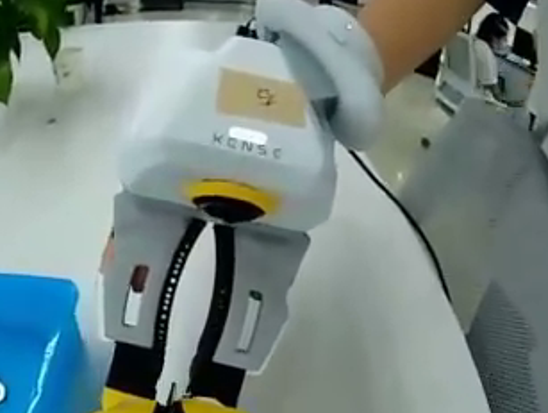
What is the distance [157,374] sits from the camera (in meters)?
0.142

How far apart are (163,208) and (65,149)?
0.385 m

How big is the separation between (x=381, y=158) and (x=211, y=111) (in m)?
2.510

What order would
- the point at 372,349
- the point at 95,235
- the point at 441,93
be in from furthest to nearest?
the point at 441,93 > the point at 95,235 > the point at 372,349

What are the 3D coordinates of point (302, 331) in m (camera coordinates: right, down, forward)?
(0.025, 0.092, 0.276)

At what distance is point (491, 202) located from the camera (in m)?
0.358

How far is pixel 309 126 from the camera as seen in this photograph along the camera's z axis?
11.1 cm

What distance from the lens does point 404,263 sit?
0.362 m

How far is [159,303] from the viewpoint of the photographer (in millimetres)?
147

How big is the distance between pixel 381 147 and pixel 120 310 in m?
2.674

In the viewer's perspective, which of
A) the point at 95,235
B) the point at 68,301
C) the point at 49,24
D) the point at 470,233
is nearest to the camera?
the point at 68,301

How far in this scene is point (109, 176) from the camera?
0.409 meters

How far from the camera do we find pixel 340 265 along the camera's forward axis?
34.5 cm

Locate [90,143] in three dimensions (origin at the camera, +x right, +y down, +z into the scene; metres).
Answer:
(-0.246, -0.090, 0.469)

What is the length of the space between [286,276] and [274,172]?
66 mm

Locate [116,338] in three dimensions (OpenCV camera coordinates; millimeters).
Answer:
(-63, 55, 139)

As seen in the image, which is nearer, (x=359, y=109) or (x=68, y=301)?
(x=359, y=109)

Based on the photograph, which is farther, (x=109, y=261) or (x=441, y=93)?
(x=441, y=93)

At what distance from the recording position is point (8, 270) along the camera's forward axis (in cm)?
26.4

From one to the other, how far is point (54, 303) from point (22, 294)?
0.95 inches

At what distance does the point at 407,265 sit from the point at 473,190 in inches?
4.58

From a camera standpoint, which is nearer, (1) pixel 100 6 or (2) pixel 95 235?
(2) pixel 95 235

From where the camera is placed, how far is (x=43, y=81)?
2.311ft
